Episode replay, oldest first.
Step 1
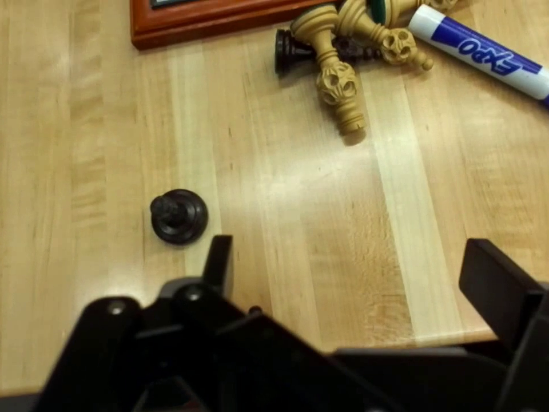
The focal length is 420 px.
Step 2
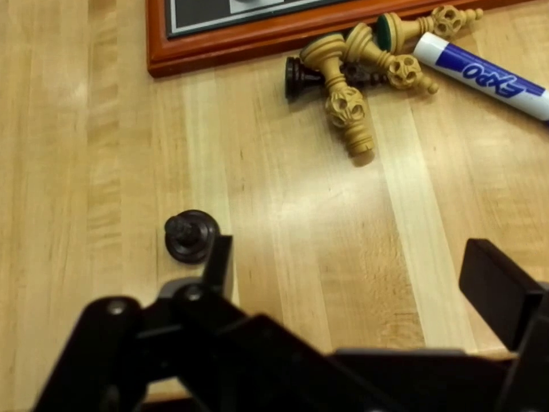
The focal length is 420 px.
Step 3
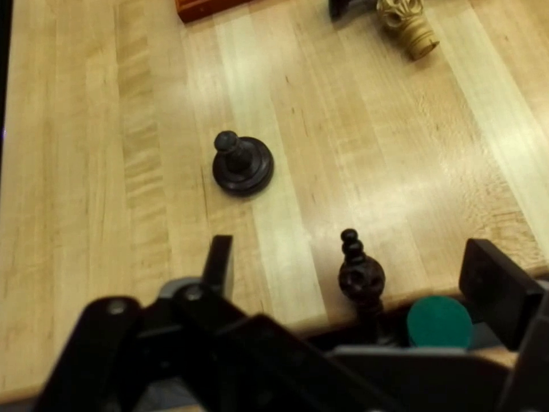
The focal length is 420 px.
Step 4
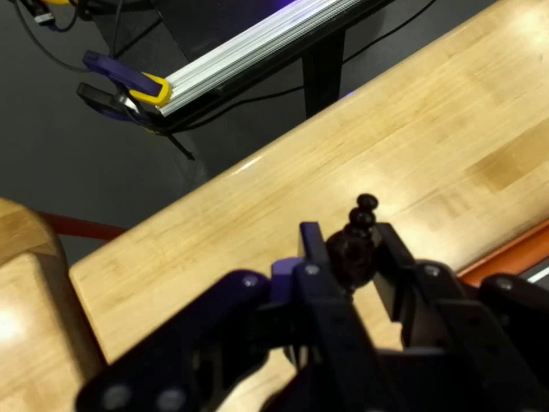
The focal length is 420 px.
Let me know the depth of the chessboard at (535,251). 27.5 cm
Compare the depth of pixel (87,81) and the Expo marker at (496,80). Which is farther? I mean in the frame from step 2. pixel (87,81)
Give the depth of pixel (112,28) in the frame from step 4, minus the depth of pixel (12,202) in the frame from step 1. 19.3 cm
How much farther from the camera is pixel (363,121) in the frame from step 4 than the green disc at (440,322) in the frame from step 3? 13.4 cm
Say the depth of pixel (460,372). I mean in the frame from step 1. 8.9 cm
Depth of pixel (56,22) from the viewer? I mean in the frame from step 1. 32.9 cm
